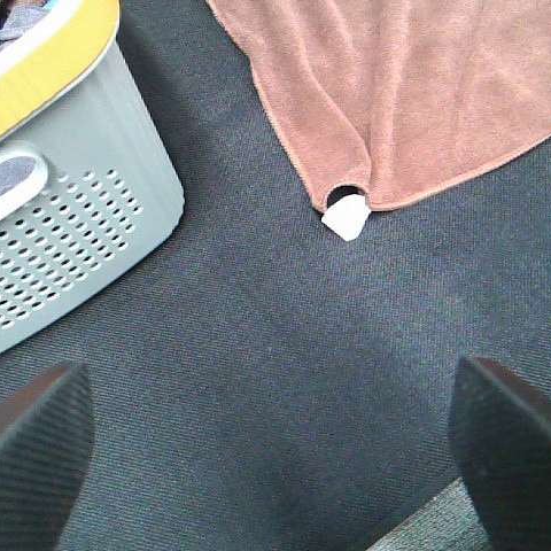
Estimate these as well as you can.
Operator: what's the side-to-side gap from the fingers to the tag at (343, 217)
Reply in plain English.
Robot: The lateral shift required before the jaws line up with the tag at (343, 217) is 0.052 meters right.
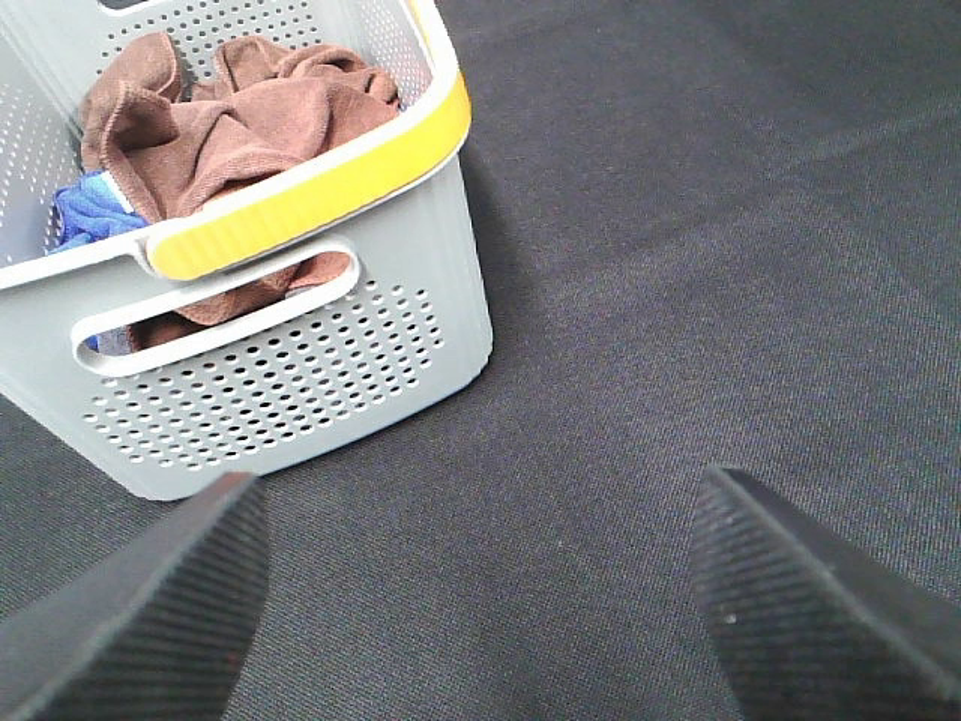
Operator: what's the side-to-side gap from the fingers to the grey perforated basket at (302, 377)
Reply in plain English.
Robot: The lateral shift required before the jaws line up with the grey perforated basket at (302, 377) is 0.083 meters left.
